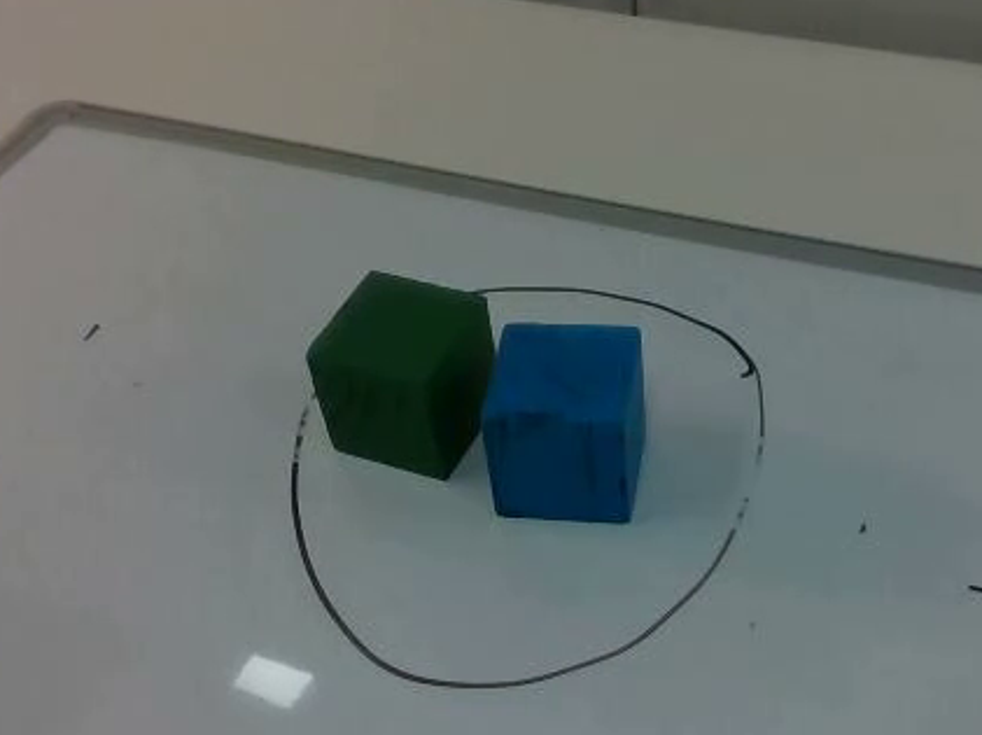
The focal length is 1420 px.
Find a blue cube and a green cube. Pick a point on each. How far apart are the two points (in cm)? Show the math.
Blue cube: pixel (565, 400), depth ~ 46.5 cm
Green cube: pixel (400, 365), depth ~ 48.5 cm
Difference in the image plane ~ 5.9 cm
Depth difference = 48.5 - 46.5 = 2.0 cm
Distance = sqrt(difference in the image plane**2 + depth difference**2) = sqrt(5.9**2 + 2.0**2) = 6.2 cm
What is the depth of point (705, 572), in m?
0.479
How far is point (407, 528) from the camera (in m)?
0.503
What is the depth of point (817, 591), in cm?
47.1
